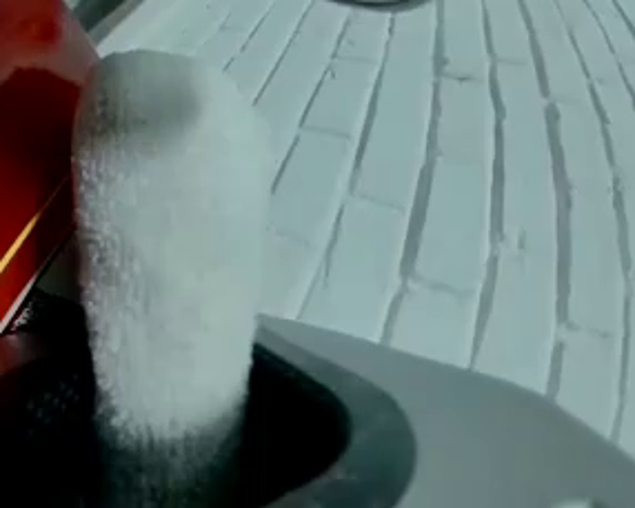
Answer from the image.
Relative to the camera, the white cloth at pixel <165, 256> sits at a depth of 6.2 cm.
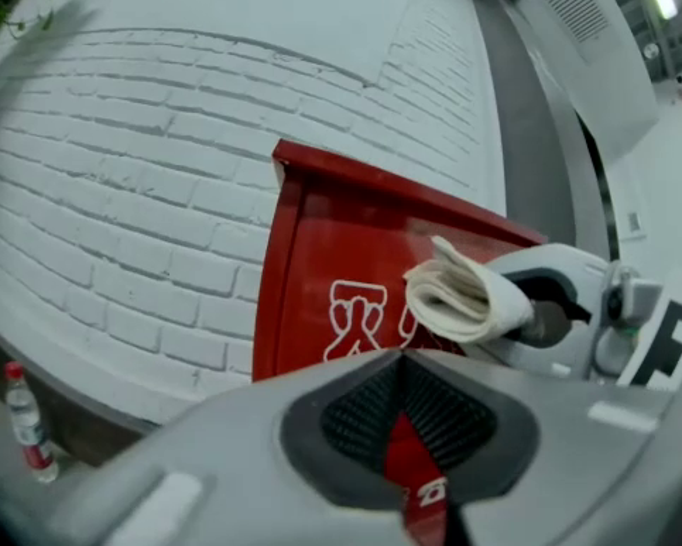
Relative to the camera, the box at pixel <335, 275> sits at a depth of 17.1 cm.
